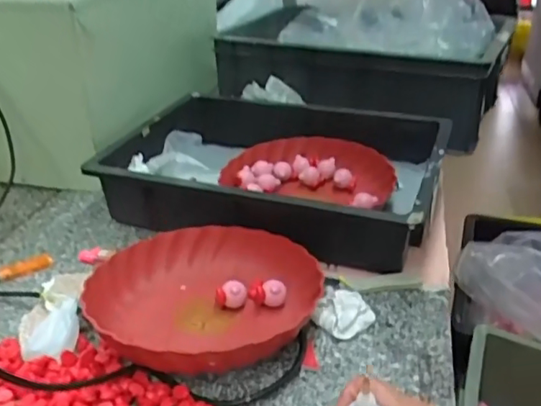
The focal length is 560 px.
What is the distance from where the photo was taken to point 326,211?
63.2 cm

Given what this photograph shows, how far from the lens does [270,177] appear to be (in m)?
0.834

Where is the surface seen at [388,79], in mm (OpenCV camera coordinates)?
(189, -198, 904)

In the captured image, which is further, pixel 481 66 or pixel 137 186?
pixel 481 66

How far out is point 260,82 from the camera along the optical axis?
1024 mm

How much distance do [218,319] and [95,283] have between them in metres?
0.139

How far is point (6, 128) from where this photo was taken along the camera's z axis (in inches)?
34.30

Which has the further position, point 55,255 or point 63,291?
point 55,255

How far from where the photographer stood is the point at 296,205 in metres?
0.641

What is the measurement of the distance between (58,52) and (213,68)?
0.446m

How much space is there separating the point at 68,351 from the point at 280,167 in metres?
0.424

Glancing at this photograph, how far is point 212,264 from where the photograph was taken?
67.4cm

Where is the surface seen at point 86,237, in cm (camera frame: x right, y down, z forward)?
(-25.6, 4.8, 78.5)

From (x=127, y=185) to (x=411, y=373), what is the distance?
43.5cm

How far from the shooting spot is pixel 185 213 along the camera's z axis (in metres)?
0.717

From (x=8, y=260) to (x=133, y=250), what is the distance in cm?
19.9

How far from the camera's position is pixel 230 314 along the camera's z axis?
60.5 centimetres

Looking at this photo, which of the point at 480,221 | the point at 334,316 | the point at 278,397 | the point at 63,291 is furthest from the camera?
the point at 480,221

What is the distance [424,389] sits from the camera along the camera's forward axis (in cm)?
52.4

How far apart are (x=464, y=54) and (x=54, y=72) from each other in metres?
0.647

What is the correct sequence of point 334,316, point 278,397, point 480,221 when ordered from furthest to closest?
point 480,221, point 334,316, point 278,397

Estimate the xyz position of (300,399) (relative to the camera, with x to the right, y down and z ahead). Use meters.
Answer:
(0.027, 0.180, 0.517)

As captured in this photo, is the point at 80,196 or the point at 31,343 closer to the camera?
the point at 31,343
